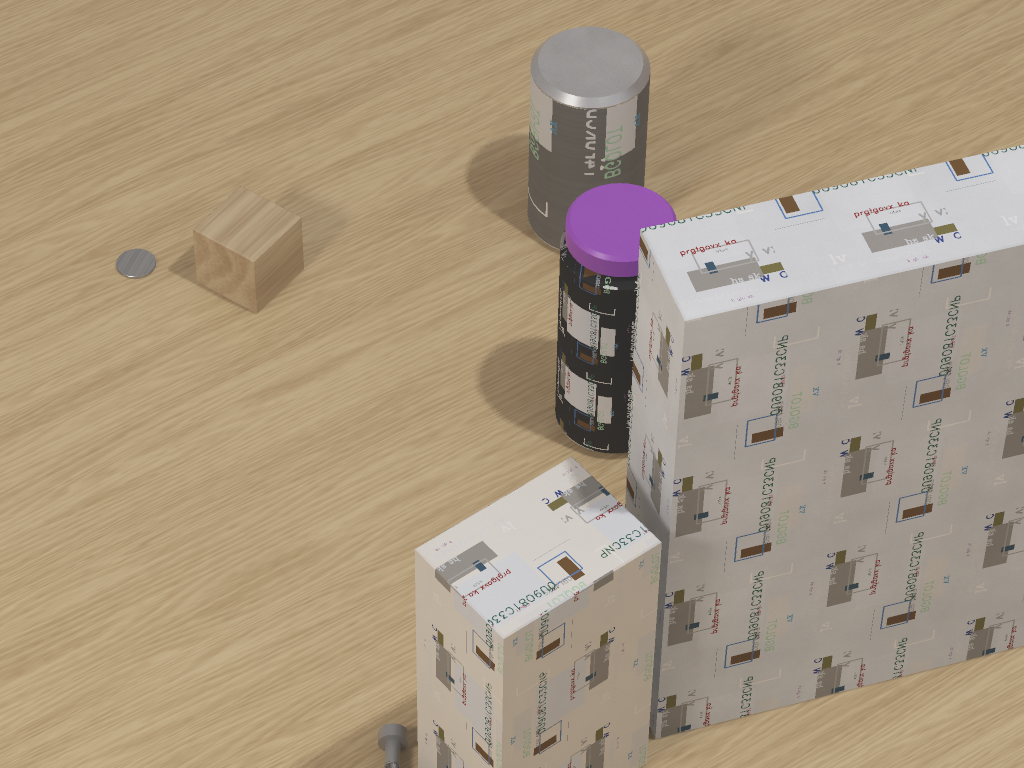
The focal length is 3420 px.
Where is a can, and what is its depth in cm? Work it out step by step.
Location: (584, 121)
Edges: (529, 137), (646, 139)
Span in pixels = √((646 − 529)² + (139 − 137)²) = 117 px
Actual span ≈ 6.5 cm
Distance from the camera = focal length × actual span ÷ span in pixels = 3420 × 6.5 ÷ 117 = 190.0 cm
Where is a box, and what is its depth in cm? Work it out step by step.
Location: (538, 631)
Edges: (416, 612), (656, 612)
Span in pixels = 656 − 416 = 240 px
Actual span ≈ 11.4 cm
Distance from the camera = focal length × actual span ÷ span in pixels = 3420 × 11.4 ÷ 240 = 162.4 cm
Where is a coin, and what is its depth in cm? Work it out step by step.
Location: (136, 263)
Edges: (116, 264), (155, 264)
Span in pixels = 155 − 116 = 39 px
Actual span ≈ 2.2 cm
Distance from the camera = focal length × actual span ÷ span in pixels = 3420 × 2.2 ÷ 39 = 192.9 cm
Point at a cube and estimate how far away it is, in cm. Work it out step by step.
Location: (248, 249)
Edges: (200, 223), (296, 274)
Span in pixels = √((296 − 200)² + (274 − 223)²) = 109 px
Actual span ≈ 6.4 cm
Distance from the camera = focal length × actual span ÷ span in pixels = 3420 × 6.4 ÷ 109 = 200.8 cm
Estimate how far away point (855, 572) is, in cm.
167.1
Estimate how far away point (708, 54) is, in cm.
206.7
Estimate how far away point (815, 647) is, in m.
1.71
